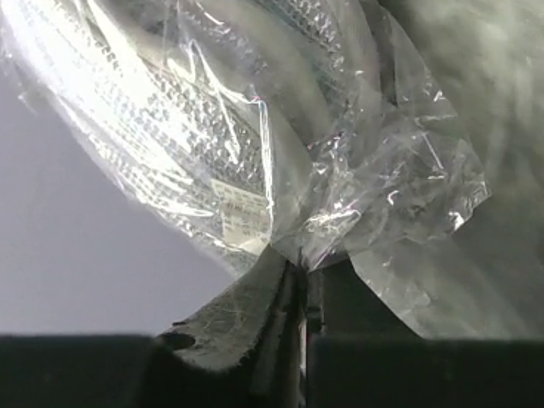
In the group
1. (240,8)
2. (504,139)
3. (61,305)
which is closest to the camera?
(504,139)

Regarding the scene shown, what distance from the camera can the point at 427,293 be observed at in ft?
0.549

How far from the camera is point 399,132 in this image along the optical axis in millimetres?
119

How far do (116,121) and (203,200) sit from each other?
2.8cm

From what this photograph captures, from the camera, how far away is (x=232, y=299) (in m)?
0.096

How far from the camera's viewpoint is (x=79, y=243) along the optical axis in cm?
64.7

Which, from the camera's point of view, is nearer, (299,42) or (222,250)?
(299,42)

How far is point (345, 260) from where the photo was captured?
0.114 meters

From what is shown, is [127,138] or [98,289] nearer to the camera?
[127,138]

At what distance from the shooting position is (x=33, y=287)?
0.648m

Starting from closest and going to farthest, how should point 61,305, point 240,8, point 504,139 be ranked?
point 504,139 < point 240,8 < point 61,305

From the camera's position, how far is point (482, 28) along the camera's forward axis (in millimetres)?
99

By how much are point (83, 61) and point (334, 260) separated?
0.076 meters

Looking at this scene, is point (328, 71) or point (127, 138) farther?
point (127, 138)

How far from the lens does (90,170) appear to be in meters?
0.626

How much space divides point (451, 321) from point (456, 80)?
0.248 feet

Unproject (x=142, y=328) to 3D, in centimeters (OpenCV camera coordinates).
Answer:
(-14.8, 14.4, 70.1)

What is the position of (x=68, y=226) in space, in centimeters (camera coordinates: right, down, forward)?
(-21.3, 2.3, 63.9)

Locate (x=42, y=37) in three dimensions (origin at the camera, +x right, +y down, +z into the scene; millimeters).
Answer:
(-56, -41, 144)

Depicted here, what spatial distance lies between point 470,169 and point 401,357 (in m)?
0.091

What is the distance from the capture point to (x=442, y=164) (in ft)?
0.386

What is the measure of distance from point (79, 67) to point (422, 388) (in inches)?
5.03

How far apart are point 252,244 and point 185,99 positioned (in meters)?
0.036
